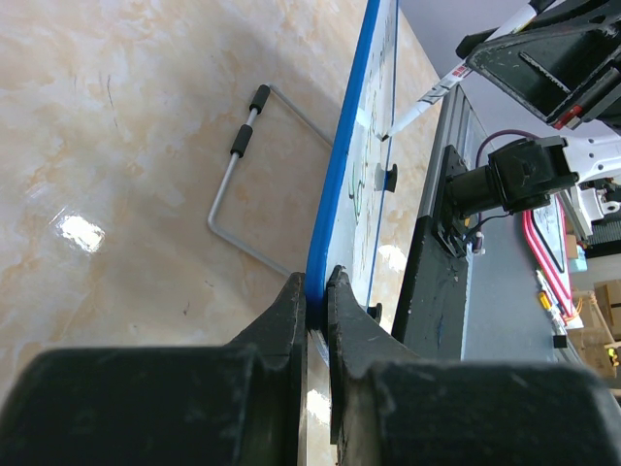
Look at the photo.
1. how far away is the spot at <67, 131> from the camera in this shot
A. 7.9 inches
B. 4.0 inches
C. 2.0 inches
A
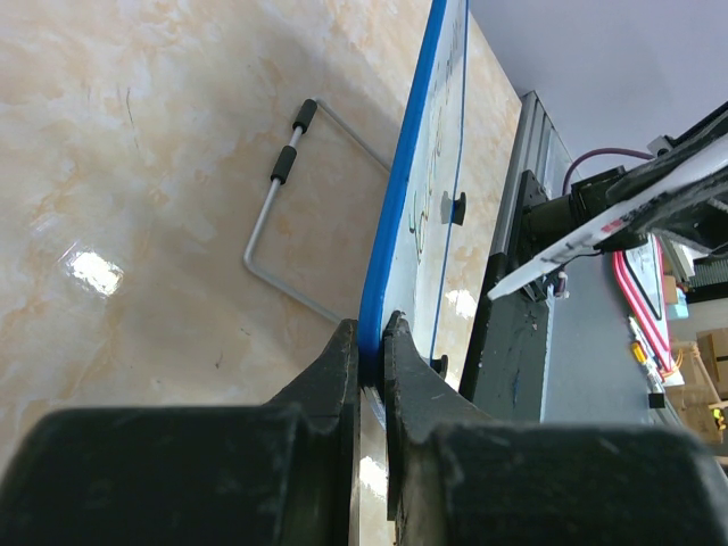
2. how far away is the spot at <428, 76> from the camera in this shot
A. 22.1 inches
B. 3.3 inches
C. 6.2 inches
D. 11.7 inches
C
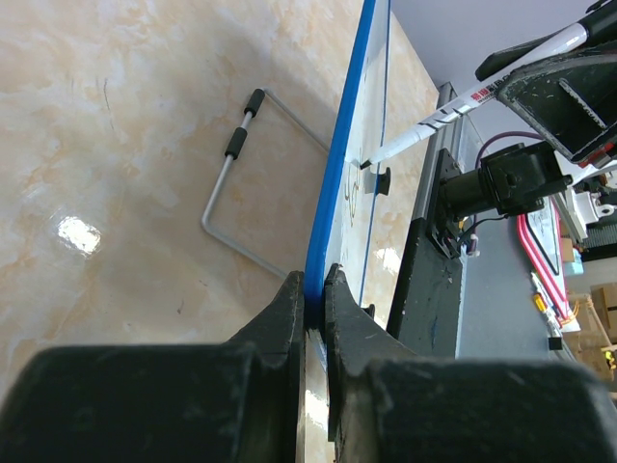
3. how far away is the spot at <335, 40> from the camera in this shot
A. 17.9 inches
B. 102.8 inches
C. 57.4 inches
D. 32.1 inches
A
